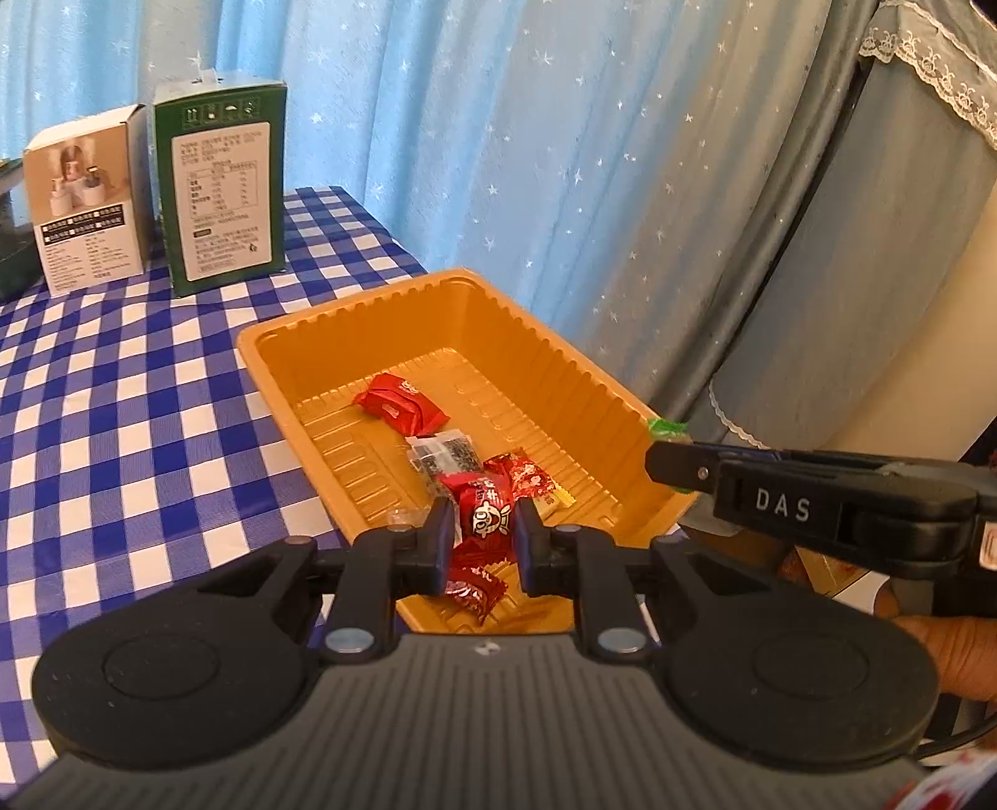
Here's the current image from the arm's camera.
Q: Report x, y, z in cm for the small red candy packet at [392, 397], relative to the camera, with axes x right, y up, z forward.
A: (-6.6, -0.3, 32.6)
